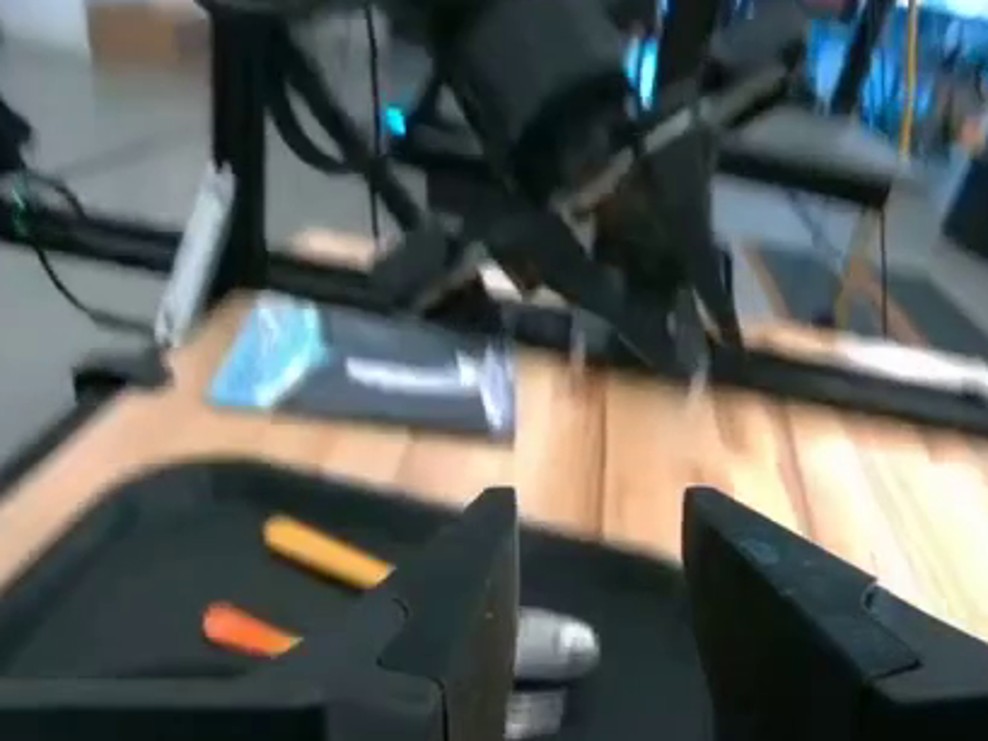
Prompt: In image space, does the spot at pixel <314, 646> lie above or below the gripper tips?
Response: below

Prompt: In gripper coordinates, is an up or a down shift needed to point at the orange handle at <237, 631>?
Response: down

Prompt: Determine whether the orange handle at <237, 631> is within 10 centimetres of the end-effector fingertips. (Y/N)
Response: N

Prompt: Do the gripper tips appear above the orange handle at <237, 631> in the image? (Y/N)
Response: Y

